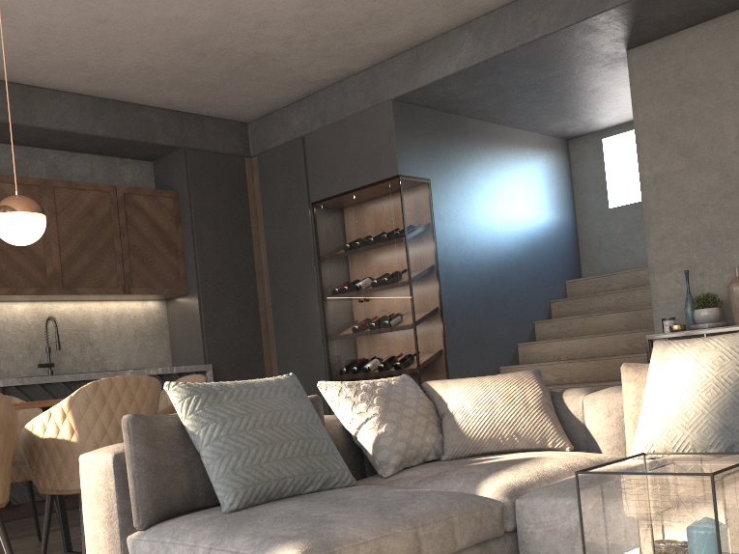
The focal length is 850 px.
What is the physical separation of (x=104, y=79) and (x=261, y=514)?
4.80m

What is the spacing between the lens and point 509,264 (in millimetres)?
7231

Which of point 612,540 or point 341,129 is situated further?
point 341,129

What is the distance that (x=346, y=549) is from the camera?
6.88 ft

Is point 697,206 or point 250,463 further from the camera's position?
point 697,206

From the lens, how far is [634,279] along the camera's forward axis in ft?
24.0

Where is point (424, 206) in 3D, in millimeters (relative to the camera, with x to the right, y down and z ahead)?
(419, -533, 6563)

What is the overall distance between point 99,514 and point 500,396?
1.59 m

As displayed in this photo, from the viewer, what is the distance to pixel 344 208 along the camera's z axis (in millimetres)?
6840

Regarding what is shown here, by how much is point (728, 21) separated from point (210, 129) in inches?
161

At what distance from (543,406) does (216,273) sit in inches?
171

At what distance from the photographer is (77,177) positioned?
7010mm

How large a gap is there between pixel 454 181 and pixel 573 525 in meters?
4.71

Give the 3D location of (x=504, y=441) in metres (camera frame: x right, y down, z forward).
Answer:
(0.52, 0.64, 3.26)

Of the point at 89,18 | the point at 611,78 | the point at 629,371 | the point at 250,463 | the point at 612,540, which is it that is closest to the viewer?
the point at 612,540

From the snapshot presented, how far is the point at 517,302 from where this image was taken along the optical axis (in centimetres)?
723

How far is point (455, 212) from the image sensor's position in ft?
22.4

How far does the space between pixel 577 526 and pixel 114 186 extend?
210 inches

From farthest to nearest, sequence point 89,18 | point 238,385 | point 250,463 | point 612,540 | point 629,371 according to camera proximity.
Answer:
point 89,18 > point 629,371 > point 238,385 > point 250,463 > point 612,540

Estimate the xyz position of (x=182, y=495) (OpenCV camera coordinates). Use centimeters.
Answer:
(-58, 68, 261)

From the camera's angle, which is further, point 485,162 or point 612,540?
point 485,162

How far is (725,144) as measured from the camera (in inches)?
214

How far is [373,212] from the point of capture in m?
6.61
